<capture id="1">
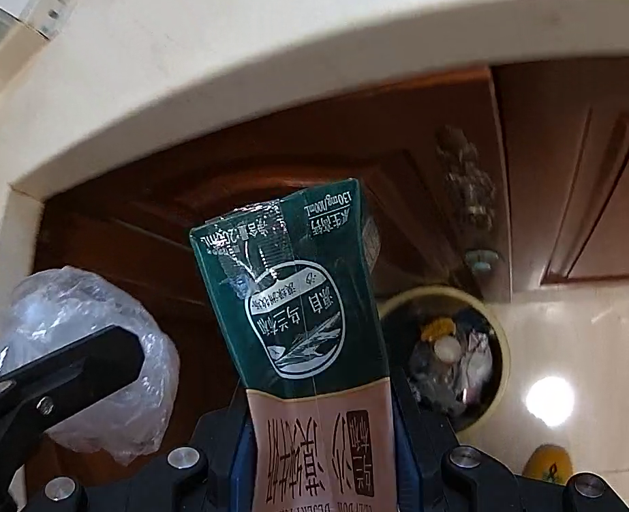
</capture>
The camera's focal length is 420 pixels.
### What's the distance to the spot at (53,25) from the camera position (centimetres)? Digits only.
33.1

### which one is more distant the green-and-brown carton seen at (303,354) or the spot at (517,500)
green-and-brown carton seen at (303,354)

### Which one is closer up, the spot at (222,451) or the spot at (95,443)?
spot at (222,451)

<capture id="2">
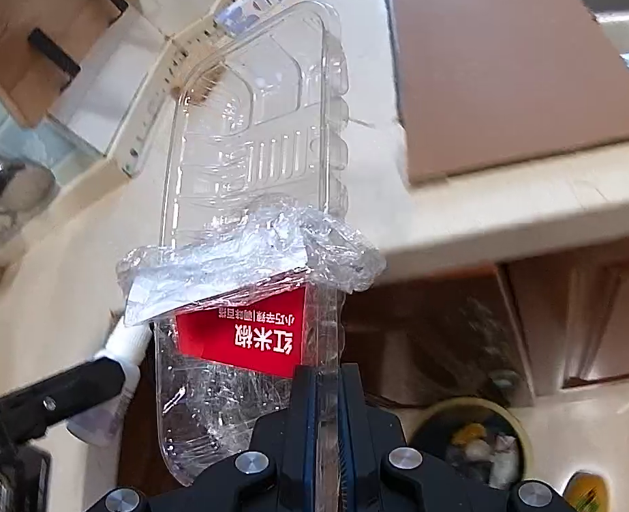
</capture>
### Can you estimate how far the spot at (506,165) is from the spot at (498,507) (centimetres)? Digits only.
19.1

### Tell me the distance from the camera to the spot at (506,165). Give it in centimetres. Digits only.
21.3

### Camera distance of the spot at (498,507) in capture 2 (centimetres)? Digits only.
6.4

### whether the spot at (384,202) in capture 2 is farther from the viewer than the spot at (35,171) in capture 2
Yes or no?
No

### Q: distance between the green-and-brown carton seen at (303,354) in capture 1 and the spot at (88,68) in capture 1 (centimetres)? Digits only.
25.8

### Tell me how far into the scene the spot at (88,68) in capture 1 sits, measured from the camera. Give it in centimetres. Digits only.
23.9

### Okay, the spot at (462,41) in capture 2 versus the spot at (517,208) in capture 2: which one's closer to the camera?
spot at (517,208) in capture 2

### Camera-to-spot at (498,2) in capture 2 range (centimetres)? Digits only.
27.2

